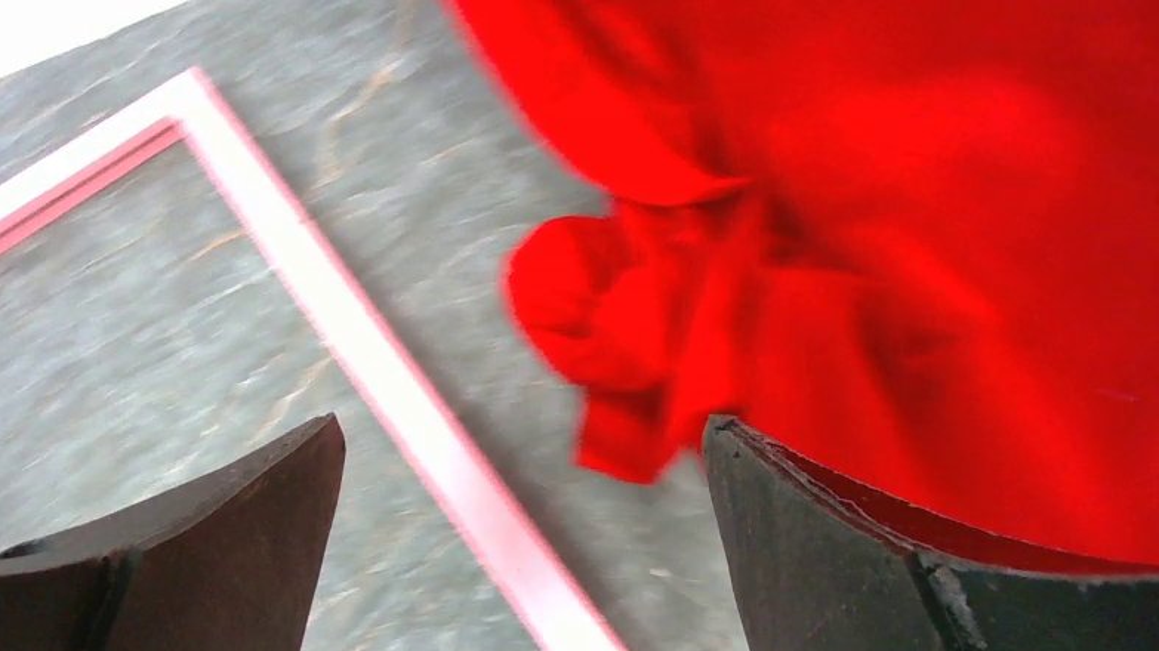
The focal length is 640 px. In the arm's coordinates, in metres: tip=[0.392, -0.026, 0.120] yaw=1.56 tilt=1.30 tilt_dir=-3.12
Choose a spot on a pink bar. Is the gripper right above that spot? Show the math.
Pink bar: at (179, 111)
Going straight down, the gripper lands at: (556, 510)
Gap right in the image ≈ -0.185 m
Gap up in the image ≈ 0.200 m
Image right, in the arm's axes = (cos(yaw), sin(yaw)) = (cos(1.56), sin(1.56)) = (0.011, 1.000)
Image up, in the arm's axes = (-sin(yaw), cos(yaw)) = (-1.000, 0.011)
Move = gap right × image right + gap up × image up = -0.185 × (0.011, 1.000) + 0.200 × (-1.000, 0.011) = (-0.202, -0.183) m
Goal = tip + move = (0.392, -0.026) + (-0.202, -0.183) = (0.190, -0.209) m
Distance to move = √((-0.202)² + (-0.183)²) = 0.273 m
Lined up (within 0.02 m)? 0.273 ≥ 0.02, so no
